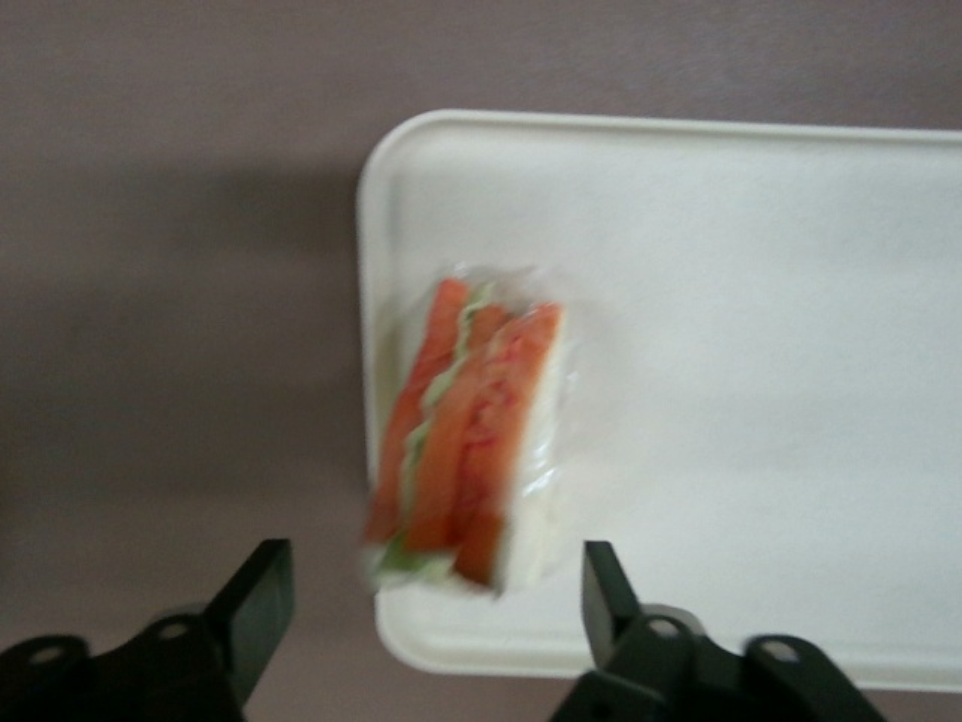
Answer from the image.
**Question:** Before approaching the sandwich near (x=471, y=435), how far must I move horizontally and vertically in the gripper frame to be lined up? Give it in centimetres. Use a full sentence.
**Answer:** To line the gripper up with the sandwich near (x=471, y=435) in its own frame, it should move 0.8cm to the right and 2.9cm up.

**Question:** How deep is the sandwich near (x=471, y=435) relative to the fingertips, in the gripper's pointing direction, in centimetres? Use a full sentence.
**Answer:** The approach depth from the fingertips to the sandwich near (x=471, y=435) is about 1.9cm.

